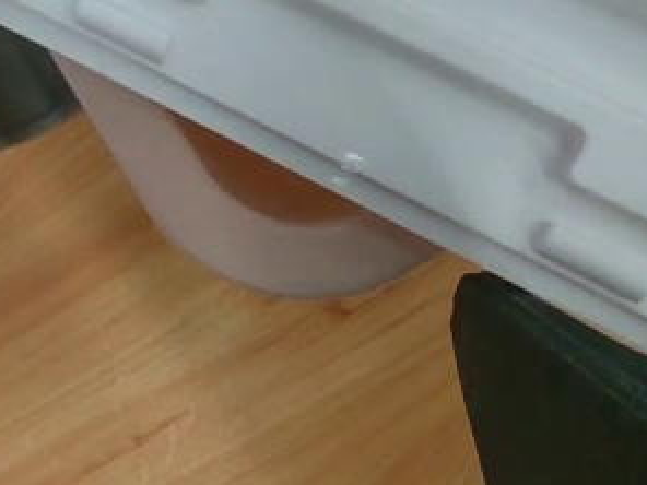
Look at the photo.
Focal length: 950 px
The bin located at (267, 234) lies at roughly 15 cm from the camera.
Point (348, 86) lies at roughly 13 cm from the camera.
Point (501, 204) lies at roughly 13 cm from the camera.
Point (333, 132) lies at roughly 13 cm from the camera.
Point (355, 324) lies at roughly 30 cm from the camera.
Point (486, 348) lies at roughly 14 cm from the camera.
